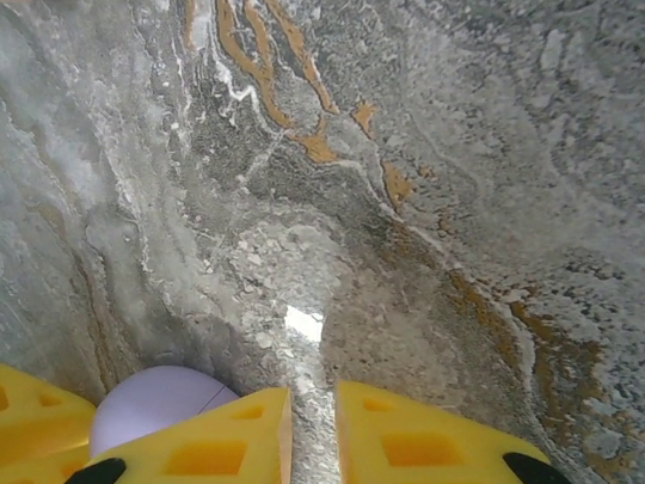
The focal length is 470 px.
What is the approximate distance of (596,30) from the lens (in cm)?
6.1

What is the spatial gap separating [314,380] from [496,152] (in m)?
0.059

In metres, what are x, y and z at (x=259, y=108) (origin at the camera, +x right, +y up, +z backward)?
(-0.011, 0.025, -0.084)

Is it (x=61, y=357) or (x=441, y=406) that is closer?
(x=441, y=406)

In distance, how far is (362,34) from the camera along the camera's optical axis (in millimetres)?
73

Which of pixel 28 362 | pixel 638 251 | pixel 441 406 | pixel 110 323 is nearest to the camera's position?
pixel 638 251

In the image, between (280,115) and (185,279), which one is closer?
(280,115)

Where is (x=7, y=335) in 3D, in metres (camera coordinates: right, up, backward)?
(-0.102, -0.030, -0.147)

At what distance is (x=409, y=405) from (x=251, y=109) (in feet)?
0.194

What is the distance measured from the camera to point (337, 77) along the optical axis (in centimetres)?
7.7

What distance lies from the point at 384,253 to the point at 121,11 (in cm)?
7.0

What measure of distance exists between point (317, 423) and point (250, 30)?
82 millimetres

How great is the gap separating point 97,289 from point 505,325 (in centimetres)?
9.9

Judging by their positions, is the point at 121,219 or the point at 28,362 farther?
the point at 28,362

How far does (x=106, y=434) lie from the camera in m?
0.102

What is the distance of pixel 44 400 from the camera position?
121mm

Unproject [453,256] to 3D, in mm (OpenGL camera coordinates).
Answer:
(22, -2, -79)

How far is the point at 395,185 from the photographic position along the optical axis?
0.259 ft

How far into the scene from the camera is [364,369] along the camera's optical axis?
0.309 ft

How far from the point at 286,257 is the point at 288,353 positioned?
0.073ft

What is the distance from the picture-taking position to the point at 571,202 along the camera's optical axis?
69 mm

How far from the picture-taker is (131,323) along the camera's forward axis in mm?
119

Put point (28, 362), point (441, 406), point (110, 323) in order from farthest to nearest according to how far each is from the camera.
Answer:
point (28, 362), point (110, 323), point (441, 406)
